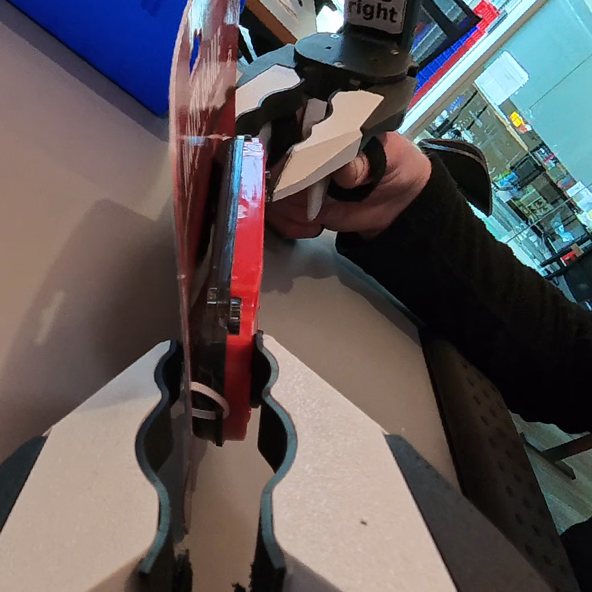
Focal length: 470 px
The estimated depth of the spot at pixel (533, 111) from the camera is 3804 mm.
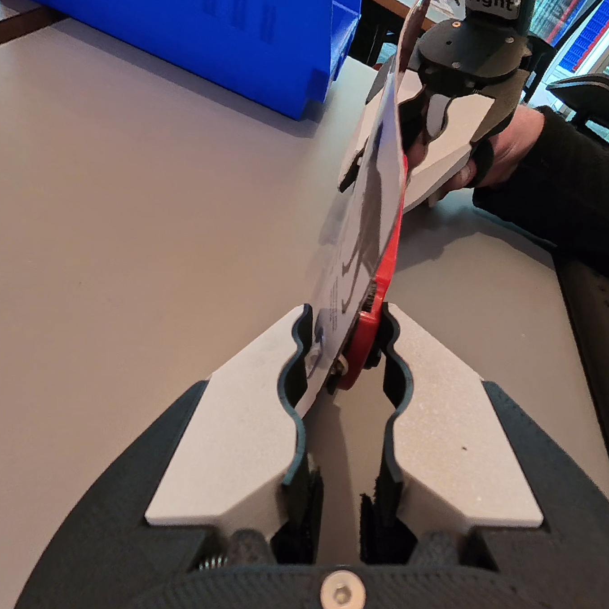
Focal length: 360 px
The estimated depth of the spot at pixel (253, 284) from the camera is 236 mm.
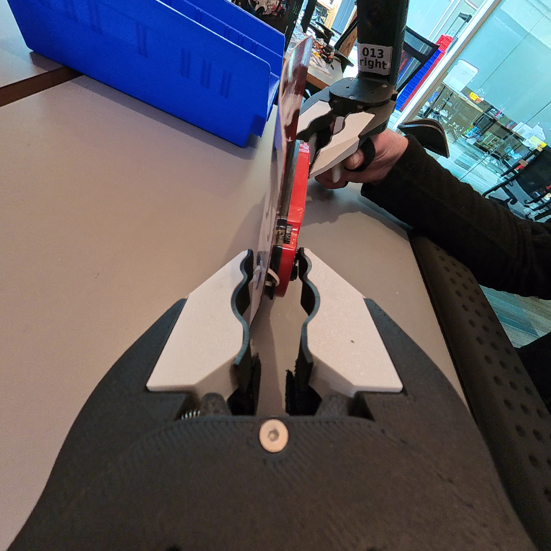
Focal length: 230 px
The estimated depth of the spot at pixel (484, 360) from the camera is 245 mm.
